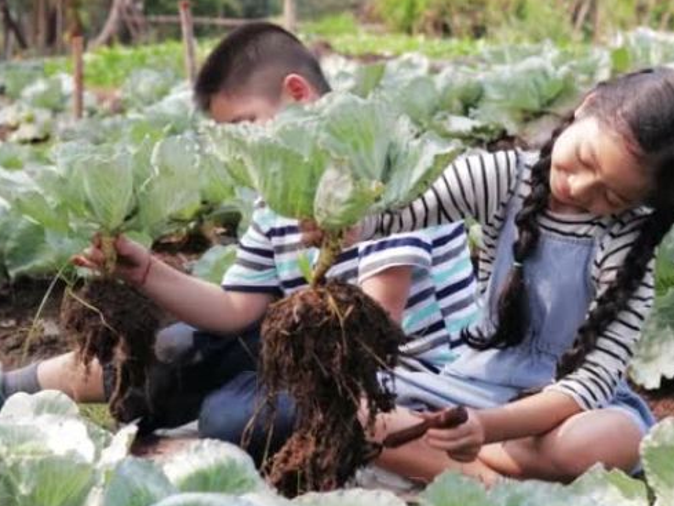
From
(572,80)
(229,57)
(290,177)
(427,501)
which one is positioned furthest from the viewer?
(572,80)

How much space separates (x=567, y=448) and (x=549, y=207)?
49 centimetres

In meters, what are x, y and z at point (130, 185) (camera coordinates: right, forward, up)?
(-0.41, 2.80, 0.14)

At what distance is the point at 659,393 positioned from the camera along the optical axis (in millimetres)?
3823

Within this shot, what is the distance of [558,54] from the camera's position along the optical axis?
791 cm

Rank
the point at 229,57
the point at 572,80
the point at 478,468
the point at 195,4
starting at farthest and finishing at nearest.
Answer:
the point at 195,4, the point at 572,80, the point at 229,57, the point at 478,468

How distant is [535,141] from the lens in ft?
19.9

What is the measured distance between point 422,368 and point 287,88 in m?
0.77

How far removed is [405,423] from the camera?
2939mm

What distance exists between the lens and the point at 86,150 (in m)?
3.40

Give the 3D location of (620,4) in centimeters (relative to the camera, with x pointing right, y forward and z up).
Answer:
(350, 1722, 306)

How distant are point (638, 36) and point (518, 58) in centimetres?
82

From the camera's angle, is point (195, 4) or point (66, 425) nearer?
point (66, 425)

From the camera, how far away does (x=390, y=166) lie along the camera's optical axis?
239 centimetres

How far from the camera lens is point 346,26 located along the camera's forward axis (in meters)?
30.3

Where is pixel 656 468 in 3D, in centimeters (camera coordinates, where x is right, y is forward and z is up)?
(43, 189, -29)

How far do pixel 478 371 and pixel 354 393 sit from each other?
0.65 m

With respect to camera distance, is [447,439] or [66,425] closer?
[66,425]

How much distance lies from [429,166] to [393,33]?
25937mm

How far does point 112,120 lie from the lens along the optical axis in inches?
293

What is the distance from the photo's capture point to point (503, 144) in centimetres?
638

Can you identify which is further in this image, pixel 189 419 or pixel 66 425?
pixel 189 419

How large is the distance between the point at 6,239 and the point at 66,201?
1.73m
